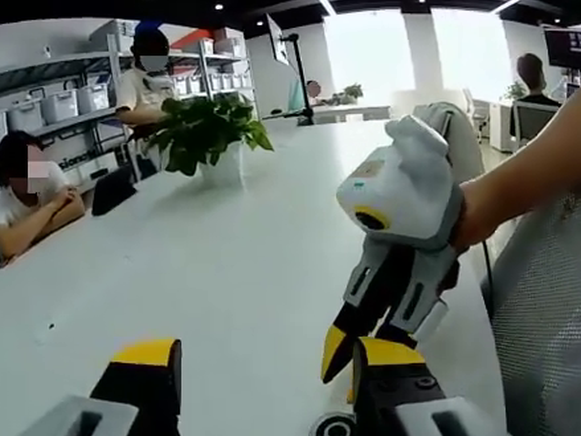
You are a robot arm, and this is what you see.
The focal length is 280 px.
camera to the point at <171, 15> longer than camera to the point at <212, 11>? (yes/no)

No

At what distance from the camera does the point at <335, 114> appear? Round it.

Maybe 3.2 m.

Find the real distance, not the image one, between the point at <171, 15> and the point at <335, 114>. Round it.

They're about 2.9 m apart.

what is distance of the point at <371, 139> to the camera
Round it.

Close to 1.2 m.

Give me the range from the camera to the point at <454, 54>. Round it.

Roughly 4.2 m.

